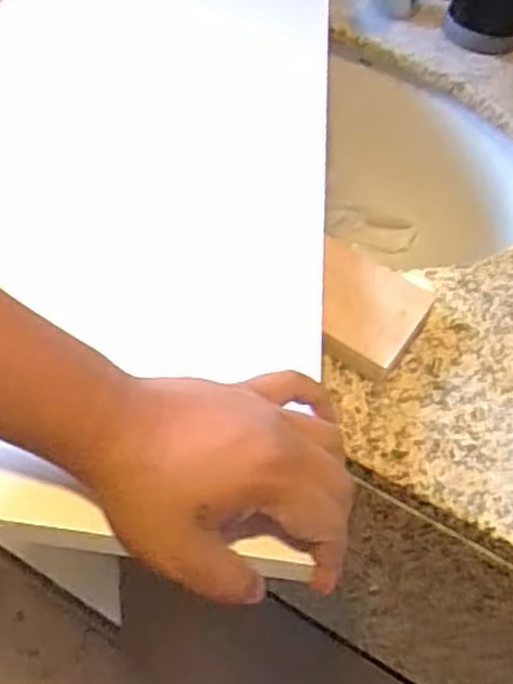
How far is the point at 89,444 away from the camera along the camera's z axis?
0.328 meters

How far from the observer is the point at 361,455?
46.1 cm

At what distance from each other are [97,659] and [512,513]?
938 millimetres

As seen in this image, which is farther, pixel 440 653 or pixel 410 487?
pixel 440 653

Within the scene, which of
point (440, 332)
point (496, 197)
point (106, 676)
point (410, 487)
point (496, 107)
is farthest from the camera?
point (106, 676)

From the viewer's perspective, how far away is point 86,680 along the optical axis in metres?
1.201

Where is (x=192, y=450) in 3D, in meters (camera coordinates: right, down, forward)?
(-0.027, 0.046, 0.329)

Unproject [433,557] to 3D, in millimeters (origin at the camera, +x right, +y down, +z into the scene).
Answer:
(110, 132, 490)

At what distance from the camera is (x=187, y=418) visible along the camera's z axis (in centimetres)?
34.0

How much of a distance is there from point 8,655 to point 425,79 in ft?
3.378

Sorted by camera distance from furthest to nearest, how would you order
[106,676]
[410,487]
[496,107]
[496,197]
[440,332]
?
[106,676] → [496,197] → [496,107] → [440,332] → [410,487]

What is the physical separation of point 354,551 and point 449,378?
0.137 meters

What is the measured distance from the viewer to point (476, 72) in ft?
2.432

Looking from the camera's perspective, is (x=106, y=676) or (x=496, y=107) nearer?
(x=496, y=107)

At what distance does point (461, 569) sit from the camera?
48.3 cm

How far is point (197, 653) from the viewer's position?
1.204 metres

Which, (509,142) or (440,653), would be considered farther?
(509,142)

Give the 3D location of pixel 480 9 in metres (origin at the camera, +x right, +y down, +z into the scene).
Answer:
(0.232, -0.344, 0.743)

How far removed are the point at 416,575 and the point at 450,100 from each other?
46.0 centimetres

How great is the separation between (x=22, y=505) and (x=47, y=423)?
0.064 metres

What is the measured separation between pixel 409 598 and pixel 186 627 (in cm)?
75.3

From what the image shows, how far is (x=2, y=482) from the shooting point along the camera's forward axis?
1.212ft

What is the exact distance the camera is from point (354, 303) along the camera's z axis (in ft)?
1.672
